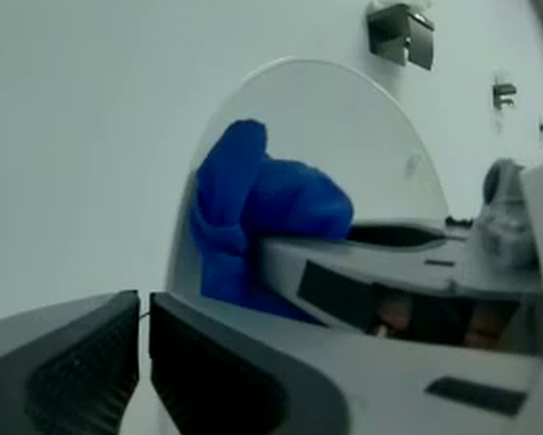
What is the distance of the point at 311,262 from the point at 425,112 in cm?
99.5

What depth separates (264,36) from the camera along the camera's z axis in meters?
0.536

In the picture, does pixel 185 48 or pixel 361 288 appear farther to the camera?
pixel 185 48

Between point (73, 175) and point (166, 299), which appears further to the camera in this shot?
point (73, 175)

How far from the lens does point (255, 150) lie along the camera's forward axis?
0.160 m

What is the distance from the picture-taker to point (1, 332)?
61 millimetres

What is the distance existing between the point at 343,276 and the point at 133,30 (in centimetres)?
44.7

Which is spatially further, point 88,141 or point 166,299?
point 88,141

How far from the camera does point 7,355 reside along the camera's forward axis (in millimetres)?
54

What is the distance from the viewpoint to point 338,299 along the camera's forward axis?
0.434 ft

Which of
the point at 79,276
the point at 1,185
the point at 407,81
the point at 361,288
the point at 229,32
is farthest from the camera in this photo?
the point at 407,81

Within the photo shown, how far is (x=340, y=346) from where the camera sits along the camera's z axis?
0.088m

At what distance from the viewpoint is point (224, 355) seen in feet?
0.266

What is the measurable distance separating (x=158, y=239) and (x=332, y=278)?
39.5 cm

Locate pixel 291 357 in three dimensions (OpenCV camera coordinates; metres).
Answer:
(0.006, 0.033, 0.079)

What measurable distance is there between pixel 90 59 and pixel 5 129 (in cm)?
16.0

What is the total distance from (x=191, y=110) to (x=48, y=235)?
29.3 cm

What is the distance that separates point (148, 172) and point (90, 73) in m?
0.174

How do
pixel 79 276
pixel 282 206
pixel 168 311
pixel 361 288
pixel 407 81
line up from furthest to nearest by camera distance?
pixel 407 81
pixel 79 276
pixel 282 206
pixel 361 288
pixel 168 311

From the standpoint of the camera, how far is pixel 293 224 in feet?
0.544

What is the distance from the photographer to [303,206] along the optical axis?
16.5 cm

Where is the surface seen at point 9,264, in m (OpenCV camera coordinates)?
(-0.345, 0.086, 0.335)

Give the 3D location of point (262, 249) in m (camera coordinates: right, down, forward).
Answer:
(-0.004, 0.016, 0.165)
